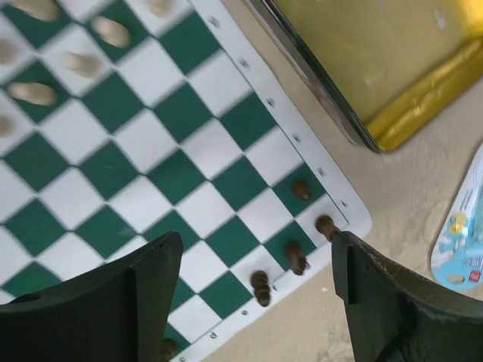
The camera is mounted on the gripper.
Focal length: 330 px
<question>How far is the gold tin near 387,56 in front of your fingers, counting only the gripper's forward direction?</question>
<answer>~7.1 in</answer>
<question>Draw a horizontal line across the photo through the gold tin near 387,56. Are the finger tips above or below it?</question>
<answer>Below</answer>
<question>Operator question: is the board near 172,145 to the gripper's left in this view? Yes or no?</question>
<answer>Yes</answer>
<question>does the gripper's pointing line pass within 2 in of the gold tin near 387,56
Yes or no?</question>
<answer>No</answer>
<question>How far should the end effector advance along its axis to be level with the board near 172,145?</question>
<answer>~4.6 in</answer>
